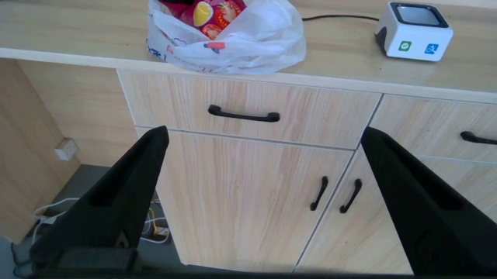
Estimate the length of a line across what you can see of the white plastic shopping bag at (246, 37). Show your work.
True size ≈ 24.1 cm
Edges: (147, 37), (304, 37)
Size in pixels = 304 − 147 = 157 px
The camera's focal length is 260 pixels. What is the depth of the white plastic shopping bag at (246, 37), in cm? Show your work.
Distance from the camera = focal length × true size ÷ size in pixels = 260 × 24.1 ÷ 157 = 39.9 cm
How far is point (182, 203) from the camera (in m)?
0.72
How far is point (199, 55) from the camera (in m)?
0.35
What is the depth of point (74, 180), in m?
1.41
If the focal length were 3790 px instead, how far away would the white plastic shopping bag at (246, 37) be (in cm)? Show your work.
Distance from the camera = focal length × true size ÷ size in pixels = 3790 × 24.1 ÷ 157 = 581.8 cm
